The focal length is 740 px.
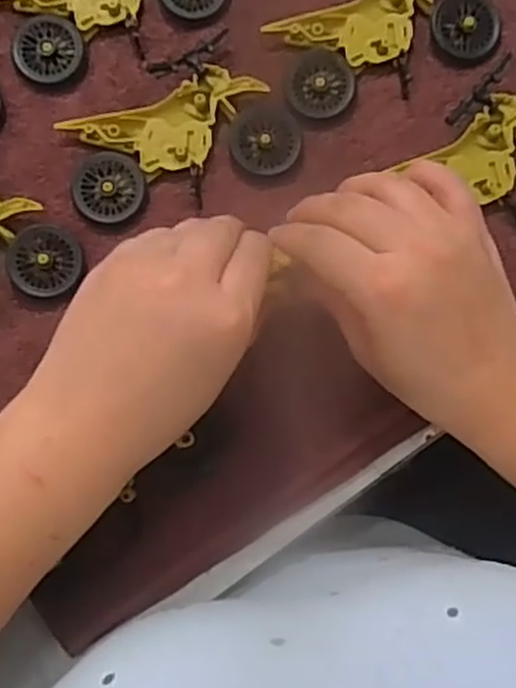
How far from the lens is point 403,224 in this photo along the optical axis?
0.31 meters

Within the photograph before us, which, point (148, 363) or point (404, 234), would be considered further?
point (404, 234)

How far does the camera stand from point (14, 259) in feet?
1.22

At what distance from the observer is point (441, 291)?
0.30 m

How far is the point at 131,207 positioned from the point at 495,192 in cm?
18.9

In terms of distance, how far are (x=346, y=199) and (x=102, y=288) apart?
113 mm

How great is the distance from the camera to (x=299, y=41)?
0.40m

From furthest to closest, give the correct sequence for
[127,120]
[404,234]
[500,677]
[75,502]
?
[127,120] → [404,234] → [75,502] → [500,677]

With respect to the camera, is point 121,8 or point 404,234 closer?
point 404,234

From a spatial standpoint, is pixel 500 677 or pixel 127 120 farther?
pixel 127 120

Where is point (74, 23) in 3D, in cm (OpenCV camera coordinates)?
(-9.8, -17.1, 40.0)

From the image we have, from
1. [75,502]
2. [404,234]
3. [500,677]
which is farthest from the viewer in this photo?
[404,234]

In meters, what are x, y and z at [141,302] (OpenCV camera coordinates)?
(-0.045, -0.016, 0.282)

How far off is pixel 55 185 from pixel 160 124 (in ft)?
0.21

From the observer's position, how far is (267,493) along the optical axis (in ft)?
1.19

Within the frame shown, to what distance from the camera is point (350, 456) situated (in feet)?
1.20

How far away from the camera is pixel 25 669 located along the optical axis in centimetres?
34.9

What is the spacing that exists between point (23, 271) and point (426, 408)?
207 mm

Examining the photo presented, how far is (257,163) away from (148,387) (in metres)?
0.16

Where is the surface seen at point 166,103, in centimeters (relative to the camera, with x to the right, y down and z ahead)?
(-4.8, -12.5, 39.0)

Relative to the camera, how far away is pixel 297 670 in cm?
24.9

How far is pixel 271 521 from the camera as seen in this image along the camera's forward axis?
36.4 cm

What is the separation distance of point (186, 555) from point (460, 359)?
16.2cm
